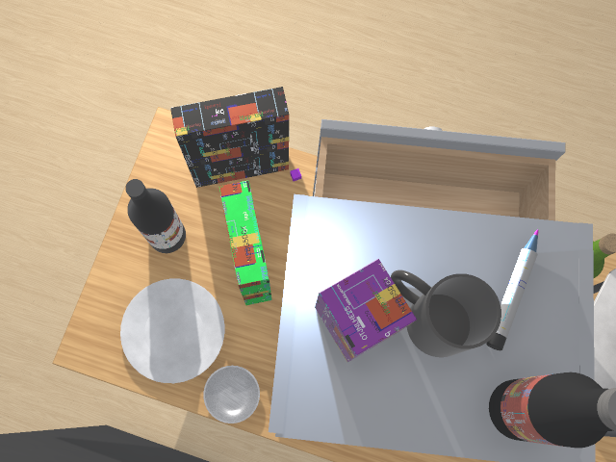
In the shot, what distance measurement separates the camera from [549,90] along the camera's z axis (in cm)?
218.1

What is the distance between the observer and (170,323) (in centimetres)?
130.9

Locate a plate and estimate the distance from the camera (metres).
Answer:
(172, 330), 1.305 metres

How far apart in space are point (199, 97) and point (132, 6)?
1.326 feet

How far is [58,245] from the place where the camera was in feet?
6.575

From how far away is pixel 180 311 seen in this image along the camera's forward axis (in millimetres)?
1315

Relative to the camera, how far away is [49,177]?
2.058 meters

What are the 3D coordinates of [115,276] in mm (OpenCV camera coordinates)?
(-382, 91, 1333)

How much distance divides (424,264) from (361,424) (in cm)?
18.1

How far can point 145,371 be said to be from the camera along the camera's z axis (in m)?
1.271

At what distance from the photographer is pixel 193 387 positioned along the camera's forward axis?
50.52 inches

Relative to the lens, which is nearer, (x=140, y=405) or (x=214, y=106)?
(x=214, y=106)

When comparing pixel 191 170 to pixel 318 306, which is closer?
pixel 318 306

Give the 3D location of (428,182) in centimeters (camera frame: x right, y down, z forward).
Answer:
(16.0, -6.4, 90.3)

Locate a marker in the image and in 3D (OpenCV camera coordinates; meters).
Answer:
[515,292], at (0.214, 0.063, 0.708)

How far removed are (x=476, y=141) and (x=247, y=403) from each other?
0.717m

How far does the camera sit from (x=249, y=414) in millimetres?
1248

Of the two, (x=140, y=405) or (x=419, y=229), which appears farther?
(x=140, y=405)

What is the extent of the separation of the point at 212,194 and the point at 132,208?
264 mm

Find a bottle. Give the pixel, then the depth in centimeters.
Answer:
(155, 218), 115.1 centimeters
